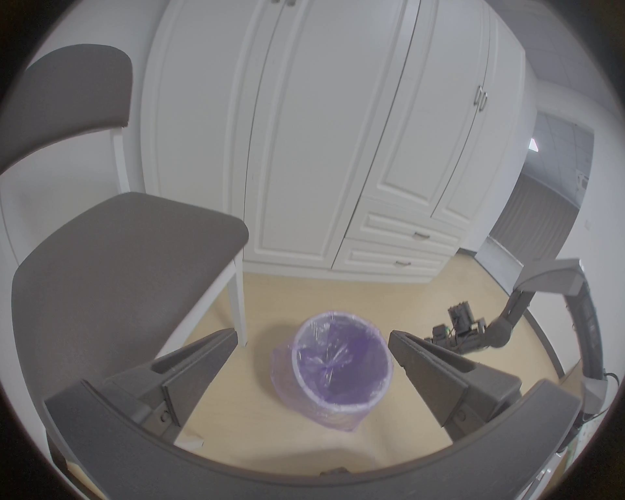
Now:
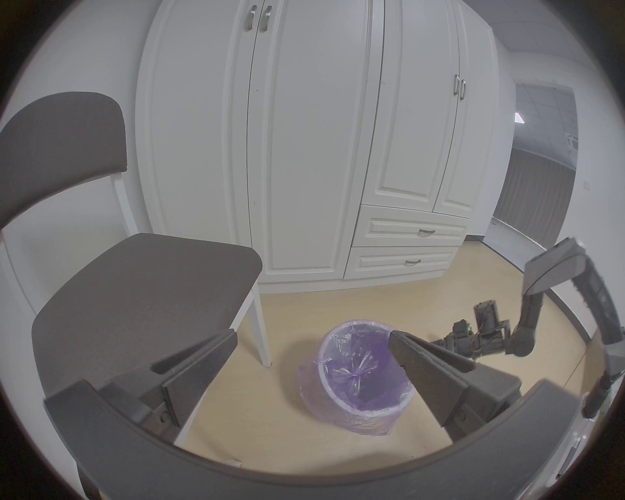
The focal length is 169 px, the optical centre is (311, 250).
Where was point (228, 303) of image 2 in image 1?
[204, 270]
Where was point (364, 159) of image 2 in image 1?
[372, 151]
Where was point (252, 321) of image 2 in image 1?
[231, 297]
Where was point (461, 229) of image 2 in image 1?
[456, 239]
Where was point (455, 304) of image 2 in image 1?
[437, 312]
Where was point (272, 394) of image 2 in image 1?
[243, 373]
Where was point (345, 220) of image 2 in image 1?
[342, 210]
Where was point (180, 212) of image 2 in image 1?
[175, 176]
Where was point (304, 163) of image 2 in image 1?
[310, 144]
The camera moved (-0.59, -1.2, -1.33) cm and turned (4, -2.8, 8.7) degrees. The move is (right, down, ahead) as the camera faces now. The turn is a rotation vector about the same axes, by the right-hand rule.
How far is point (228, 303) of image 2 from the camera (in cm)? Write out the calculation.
Same point in image 1: (204, 270)
Lens distortion: too large to triangulate
Estimated depth ~ 18.3 cm
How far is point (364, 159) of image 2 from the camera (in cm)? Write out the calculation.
Same point in image 1: (372, 151)
Lens distortion: too large to triangulate
Estimated depth ~ 52.0 cm
